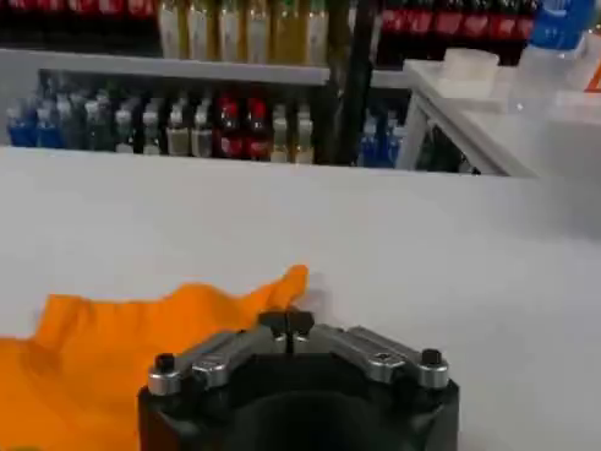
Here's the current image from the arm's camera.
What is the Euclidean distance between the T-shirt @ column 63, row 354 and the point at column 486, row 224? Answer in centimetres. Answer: 31.6 centimetres
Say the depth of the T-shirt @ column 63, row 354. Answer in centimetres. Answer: 19.4 centimetres
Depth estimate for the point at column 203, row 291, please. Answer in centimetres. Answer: 23.4 centimetres
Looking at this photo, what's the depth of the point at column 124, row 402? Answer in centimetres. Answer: 17.6 centimetres
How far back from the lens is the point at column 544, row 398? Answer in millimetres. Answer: 204 millimetres
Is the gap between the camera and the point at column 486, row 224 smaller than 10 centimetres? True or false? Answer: false
